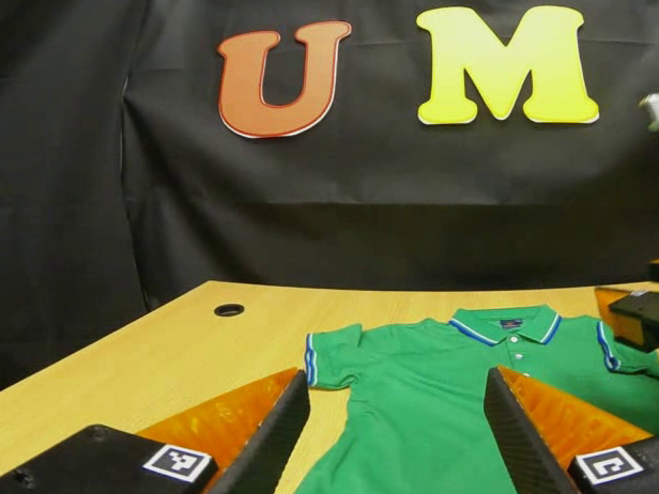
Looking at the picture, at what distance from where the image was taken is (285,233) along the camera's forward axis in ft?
2.306

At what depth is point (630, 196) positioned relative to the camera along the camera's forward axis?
42.4cm

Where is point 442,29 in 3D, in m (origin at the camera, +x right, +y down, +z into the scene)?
(0.189, -0.477, 0.509)

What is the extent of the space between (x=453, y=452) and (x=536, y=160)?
524 mm

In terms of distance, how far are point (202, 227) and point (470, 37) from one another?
2.381ft

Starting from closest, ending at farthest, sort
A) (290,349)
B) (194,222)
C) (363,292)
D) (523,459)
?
(523,459)
(290,349)
(363,292)
(194,222)

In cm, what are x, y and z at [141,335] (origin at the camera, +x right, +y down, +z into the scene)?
(-33.8, 17.5, 51.9)

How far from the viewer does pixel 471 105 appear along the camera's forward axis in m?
0.528

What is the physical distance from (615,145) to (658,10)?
35.9cm

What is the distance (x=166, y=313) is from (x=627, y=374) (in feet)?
2.397

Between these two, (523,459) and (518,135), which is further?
(518,135)

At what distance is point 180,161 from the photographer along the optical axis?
72.7 cm

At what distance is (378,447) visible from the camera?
0.274m

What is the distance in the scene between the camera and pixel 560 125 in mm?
457

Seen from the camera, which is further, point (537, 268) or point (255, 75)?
point (255, 75)

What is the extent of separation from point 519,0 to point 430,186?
47.3 cm

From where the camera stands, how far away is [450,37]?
508 millimetres

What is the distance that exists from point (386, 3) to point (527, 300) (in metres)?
0.721

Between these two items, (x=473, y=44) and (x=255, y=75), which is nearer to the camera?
(x=473, y=44)

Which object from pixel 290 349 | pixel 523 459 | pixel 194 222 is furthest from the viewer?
pixel 194 222

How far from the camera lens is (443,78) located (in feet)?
1.755

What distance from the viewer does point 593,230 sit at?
47.8cm

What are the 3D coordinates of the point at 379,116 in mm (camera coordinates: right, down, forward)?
(84, -278, 594)
